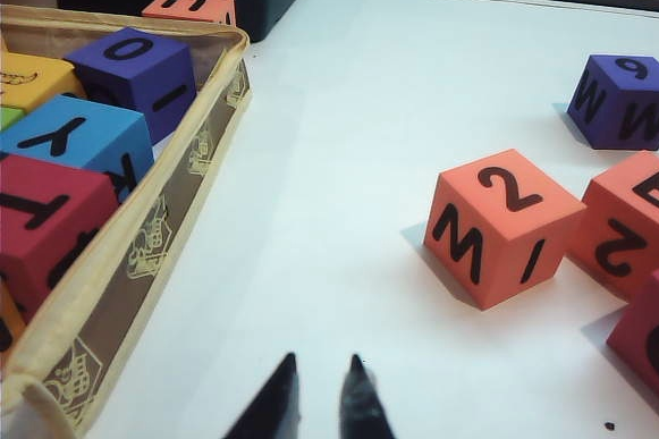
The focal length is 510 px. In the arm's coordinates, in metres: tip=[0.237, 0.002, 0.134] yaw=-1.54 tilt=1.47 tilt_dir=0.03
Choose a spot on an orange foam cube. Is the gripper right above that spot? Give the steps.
Orange foam cube: pixel (503, 220)
Going straight down, the gripper lands: below the picture
Gap right in the picture ≈ 0.070 m
Gap up in the picture ≈ 0.120 m
Picture right, in the arm's axes = (cos(yaw), sin(yaw)) = (cos(-1.54), sin(-1.54)) = (0.031, -1.000)
Picture up, in the arm's axes = (-sin(yaw), cos(yaw)) = (1.000, 0.031)
Move = gap right · picture right + gap up · picture up = 0.070 · (0.031, -1.000) + 0.120 · (1.000, 0.031) = (0.122, -0.066) m
New position = tip + move = (0.237, 0.002) + (0.122, -0.066) = (0.359, -0.064) m
Distance to move = √(0.122² + (-0.066)²) = 0.139 m
Lined up (within 0.02 m)? 0.139 ≥ 0.02, so no
